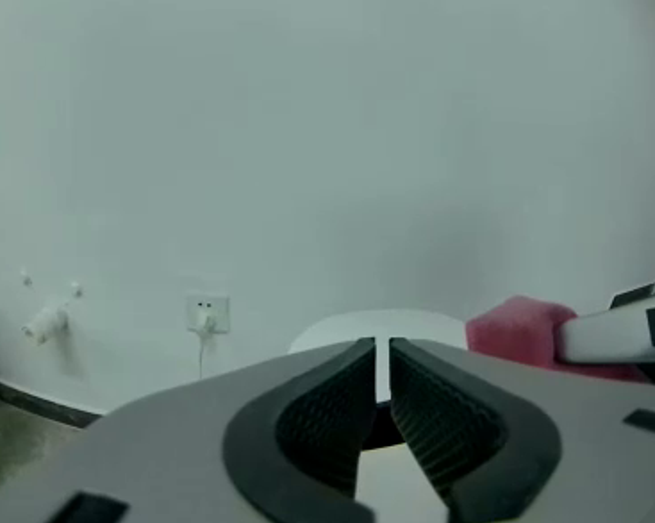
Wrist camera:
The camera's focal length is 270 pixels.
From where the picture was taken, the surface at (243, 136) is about 43 cm away.
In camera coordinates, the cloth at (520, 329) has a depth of 12 cm.
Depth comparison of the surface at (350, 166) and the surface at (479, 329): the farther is the surface at (350, 166).
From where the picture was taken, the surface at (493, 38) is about 40 cm away.
